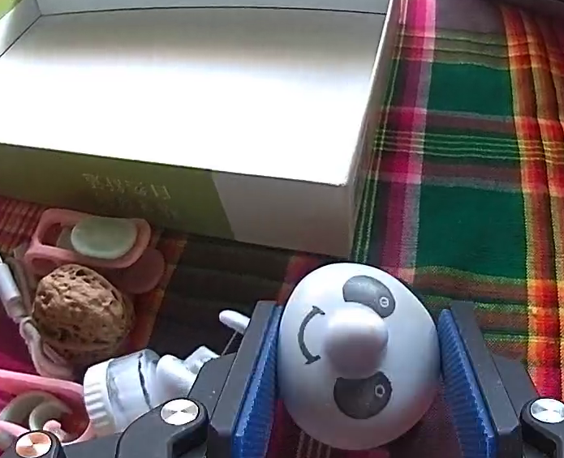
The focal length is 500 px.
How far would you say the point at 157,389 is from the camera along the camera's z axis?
112 mm

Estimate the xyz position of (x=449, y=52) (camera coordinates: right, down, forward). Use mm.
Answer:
(75, -81, 209)

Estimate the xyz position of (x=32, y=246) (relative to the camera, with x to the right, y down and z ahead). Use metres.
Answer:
(-0.080, 0.007, 0.145)

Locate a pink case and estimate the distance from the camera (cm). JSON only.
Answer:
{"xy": [92, 243], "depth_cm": 14.1}

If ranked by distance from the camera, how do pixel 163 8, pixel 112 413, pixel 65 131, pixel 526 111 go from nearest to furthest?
pixel 112 413
pixel 526 111
pixel 65 131
pixel 163 8

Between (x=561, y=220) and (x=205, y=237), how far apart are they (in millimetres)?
119

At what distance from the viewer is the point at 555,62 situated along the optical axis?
197 mm

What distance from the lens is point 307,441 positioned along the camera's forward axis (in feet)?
0.40

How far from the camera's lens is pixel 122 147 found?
19.6 cm

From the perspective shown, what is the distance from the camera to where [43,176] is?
0.531ft

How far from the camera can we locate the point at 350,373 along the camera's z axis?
0.10 metres

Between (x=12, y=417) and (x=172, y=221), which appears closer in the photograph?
(x=12, y=417)

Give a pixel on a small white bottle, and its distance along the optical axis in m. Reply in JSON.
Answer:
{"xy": [121, 386], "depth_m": 0.111}

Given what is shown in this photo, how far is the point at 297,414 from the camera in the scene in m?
0.11

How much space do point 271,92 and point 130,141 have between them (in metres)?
0.06

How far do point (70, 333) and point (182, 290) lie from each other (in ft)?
0.13

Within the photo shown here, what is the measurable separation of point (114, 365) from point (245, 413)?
4.9 centimetres

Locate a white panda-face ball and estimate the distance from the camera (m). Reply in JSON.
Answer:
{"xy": [356, 364], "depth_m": 0.099}

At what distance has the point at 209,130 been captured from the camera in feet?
0.64

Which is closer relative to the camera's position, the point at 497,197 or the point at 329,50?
the point at 497,197
